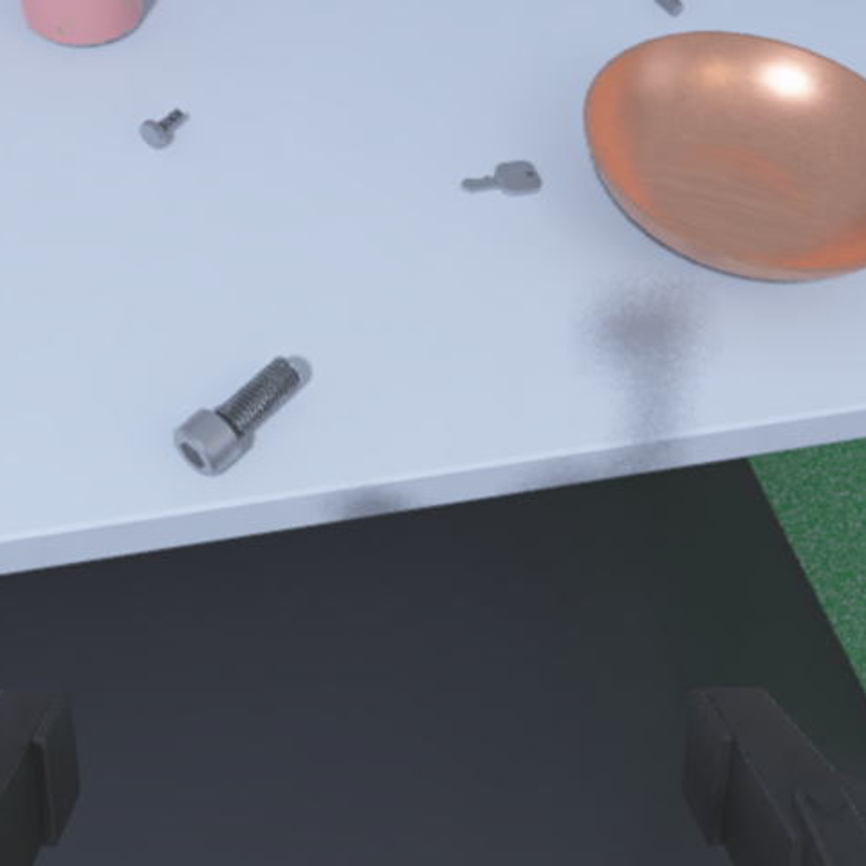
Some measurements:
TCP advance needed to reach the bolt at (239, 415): 25.2 cm
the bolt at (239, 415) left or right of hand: Left
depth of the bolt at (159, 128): 51.5 cm
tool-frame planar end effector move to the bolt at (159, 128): Left 10.6 cm, up 9.9 cm
